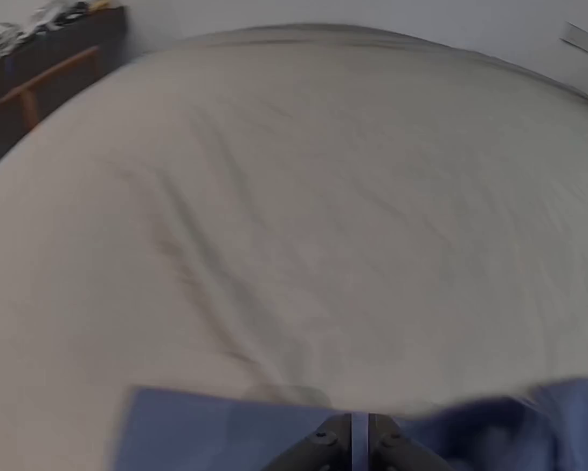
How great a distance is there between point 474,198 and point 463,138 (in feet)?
0.485

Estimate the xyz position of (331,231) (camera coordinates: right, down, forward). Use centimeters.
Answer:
(3.0, -0.3, 24.7)

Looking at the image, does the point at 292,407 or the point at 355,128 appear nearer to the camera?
the point at 292,407

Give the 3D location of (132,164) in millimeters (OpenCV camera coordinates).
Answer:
(-206, -94, 355)

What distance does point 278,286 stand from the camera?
0.212m

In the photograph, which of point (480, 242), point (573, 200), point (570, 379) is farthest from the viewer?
point (573, 200)

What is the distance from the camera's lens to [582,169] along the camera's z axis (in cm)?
34.3

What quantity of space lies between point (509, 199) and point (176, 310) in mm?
338

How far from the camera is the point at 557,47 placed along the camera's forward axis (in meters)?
0.824

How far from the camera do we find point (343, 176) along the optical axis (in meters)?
0.302

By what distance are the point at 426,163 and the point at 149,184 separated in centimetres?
30.7

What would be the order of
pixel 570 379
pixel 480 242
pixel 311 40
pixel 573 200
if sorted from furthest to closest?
pixel 311 40
pixel 573 200
pixel 480 242
pixel 570 379

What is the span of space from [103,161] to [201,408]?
14.39 inches

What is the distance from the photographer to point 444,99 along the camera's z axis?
494 millimetres

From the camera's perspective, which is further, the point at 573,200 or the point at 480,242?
the point at 573,200

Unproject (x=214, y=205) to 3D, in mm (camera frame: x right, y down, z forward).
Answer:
(-73, -28, 280)

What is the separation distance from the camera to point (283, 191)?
28.8 cm

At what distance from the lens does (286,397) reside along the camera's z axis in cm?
15.7

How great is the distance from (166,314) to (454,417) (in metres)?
0.199

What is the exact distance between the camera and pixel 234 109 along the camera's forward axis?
0.445m

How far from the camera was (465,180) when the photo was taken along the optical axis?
0.299 meters

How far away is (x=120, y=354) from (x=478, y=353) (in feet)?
0.793

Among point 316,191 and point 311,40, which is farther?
point 311,40
